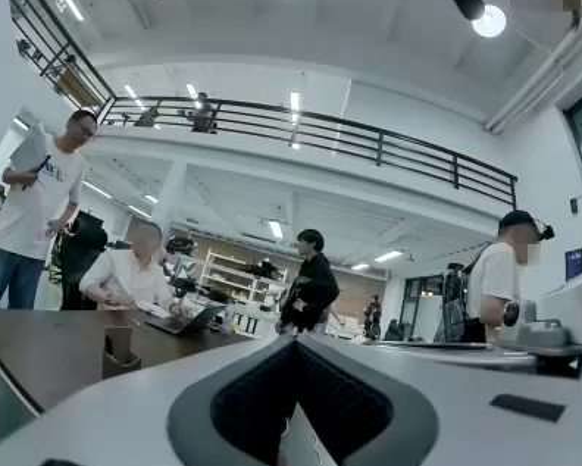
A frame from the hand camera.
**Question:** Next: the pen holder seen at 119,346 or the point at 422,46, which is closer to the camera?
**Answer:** the pen holder seen at 119,346

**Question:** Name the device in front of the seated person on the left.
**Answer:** It is an open laptop.

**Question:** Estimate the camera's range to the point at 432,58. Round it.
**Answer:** 3.0 m

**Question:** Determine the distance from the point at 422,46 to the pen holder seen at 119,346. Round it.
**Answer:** 5.2 m

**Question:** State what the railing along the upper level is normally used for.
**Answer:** Keeping people from falling off.

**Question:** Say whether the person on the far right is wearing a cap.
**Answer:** Yes, a dark cap.

